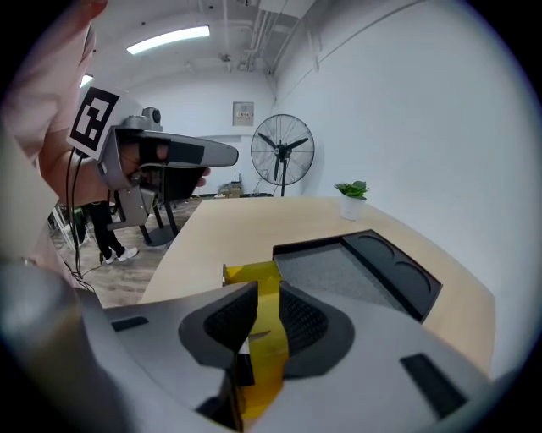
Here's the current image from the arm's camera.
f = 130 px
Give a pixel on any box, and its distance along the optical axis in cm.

250,273, 20.7cm

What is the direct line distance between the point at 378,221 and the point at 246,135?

about 285.6cm

